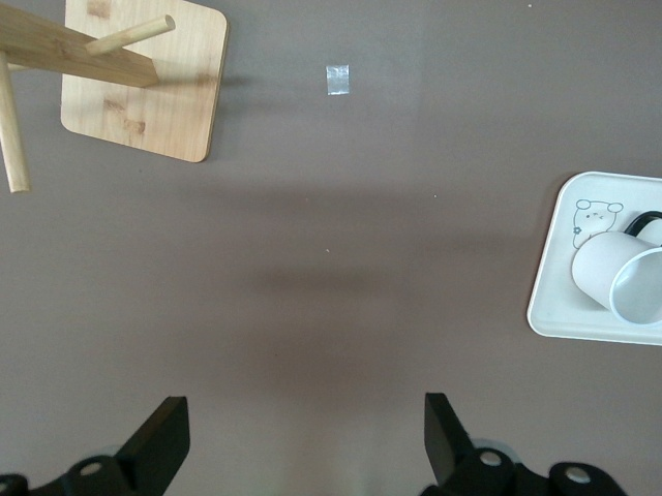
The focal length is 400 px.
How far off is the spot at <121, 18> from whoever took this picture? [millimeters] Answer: Maybe 407 mm.
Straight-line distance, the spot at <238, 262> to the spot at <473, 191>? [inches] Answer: 11.8 in or so.
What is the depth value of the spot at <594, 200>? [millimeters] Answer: Its depth is about 484 mm.
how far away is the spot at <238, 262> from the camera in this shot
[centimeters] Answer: Close to 50.0 cm.
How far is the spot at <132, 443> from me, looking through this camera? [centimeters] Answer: I'd estimate 11.7 cm.
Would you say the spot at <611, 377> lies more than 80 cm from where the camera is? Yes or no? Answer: no
